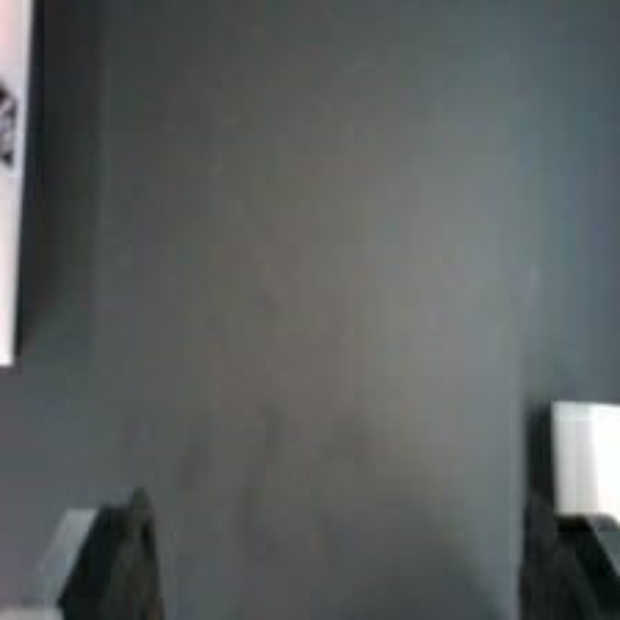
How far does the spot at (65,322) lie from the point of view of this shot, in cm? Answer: 20.9
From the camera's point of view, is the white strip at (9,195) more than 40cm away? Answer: no
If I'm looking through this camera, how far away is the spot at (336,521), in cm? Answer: 22.1
